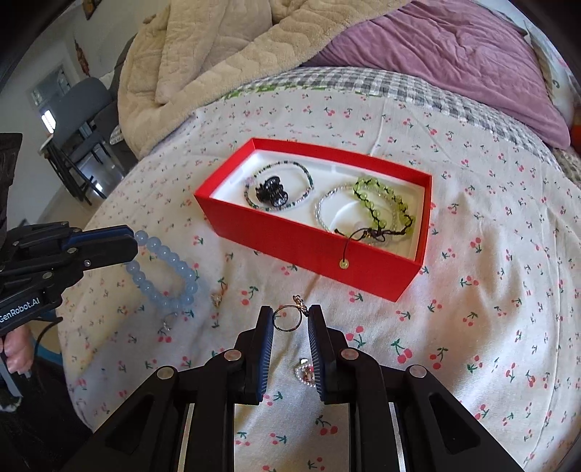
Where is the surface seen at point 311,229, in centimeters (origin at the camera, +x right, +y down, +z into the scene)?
(1.2, -1.5, 13.2)

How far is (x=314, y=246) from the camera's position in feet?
0.479

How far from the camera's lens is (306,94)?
30.0 cm

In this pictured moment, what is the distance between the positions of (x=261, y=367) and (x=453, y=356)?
5.21 inches

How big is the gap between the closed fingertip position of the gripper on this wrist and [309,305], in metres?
0.036

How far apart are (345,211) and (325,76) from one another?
0.345m

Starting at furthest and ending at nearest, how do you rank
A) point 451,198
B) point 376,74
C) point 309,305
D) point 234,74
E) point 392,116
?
point 234,74 > point 376,74 > point 392,116 > point 451,198 > point 309,305

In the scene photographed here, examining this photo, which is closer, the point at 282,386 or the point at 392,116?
the point at 282,386

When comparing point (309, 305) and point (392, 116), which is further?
point (392, 116)

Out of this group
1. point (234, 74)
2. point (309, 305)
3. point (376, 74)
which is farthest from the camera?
point (234, 74)

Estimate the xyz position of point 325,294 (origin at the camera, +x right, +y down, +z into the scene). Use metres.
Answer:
(0.026, 0.029, 0.166)

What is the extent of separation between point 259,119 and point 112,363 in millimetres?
408

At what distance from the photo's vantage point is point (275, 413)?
12.8 centimetres

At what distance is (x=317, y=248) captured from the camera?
0.146 meters

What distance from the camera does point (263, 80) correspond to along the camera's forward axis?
387 millimetres

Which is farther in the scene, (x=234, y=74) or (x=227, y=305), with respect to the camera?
(x=234, y=74)

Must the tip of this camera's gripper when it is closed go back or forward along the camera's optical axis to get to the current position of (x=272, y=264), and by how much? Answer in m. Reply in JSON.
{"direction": "forward", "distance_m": 0.058}

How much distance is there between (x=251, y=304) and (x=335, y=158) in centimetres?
14.4

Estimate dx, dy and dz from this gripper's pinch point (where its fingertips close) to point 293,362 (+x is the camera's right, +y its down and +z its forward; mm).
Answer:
(0, 39, 16)

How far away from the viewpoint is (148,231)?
0.798 ft

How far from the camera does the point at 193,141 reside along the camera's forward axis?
0.373 meters

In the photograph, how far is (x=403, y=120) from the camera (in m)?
0.248

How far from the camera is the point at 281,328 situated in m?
0.159

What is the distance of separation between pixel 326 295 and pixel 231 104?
0.419 m

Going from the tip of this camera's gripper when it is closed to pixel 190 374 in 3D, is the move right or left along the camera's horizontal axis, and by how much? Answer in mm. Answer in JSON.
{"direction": "left", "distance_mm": 38}

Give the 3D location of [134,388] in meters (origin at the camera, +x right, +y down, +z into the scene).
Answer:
(-0.141, 0.120, 0.137)

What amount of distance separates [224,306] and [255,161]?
143 millimetres
